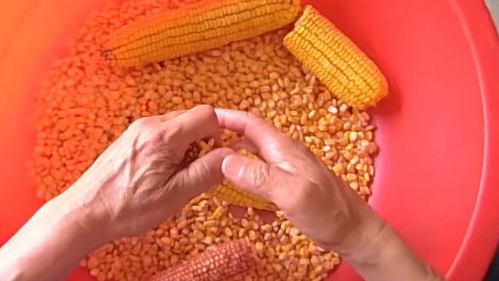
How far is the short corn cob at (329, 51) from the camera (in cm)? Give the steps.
Endpoints: (295, 22), (379, 102)
Physical span ≈ 13.3 cm
Span in the image = √((379 − 295)² + (102 − 22)²) = 116 px
Focal length ≈ 390 px
Distance = focal length × physical span ÷ span in the image = 390 × 13.3 ÷ 116 = 44.7 cm
